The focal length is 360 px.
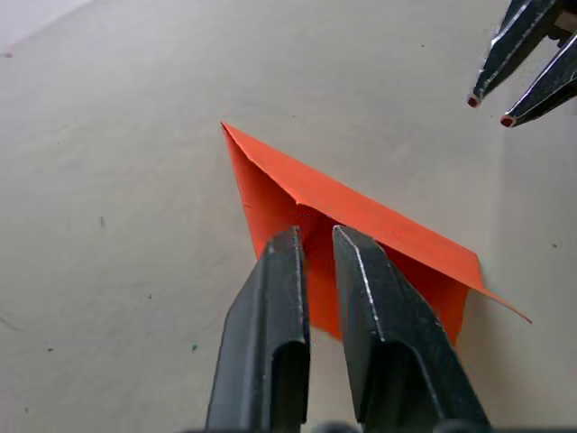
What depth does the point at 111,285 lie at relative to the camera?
0.131 m

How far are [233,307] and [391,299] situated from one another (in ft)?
0.099

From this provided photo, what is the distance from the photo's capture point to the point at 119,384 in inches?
4.39

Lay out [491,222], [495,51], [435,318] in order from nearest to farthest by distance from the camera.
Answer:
[435,318], [495,51], [491,222]

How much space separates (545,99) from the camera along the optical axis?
11.6cm

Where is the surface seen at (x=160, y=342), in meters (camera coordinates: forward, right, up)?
(0.120, -0.043, -0.043)

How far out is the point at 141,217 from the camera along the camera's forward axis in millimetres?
147

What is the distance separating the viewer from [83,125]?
17.4 centimetres

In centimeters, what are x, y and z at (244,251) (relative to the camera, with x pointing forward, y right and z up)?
(14.0, -1.7, -1.4)

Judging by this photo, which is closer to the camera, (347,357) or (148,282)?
(347,357)

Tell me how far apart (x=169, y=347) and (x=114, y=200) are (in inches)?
2.73

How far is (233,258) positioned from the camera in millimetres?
138

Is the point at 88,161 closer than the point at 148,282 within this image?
No

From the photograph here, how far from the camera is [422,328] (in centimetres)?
6.2

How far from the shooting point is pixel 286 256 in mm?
77

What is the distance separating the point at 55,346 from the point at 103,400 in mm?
25

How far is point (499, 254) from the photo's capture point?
149mm

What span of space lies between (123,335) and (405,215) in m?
0.121

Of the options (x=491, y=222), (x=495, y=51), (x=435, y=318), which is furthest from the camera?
(x=491, y=222)

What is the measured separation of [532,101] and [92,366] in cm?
16.8

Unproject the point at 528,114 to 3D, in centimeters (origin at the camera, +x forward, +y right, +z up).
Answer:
(11.7, 8.0, 3.3)

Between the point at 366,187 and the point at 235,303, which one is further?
the point at 366,187

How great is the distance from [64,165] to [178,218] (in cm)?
6.2
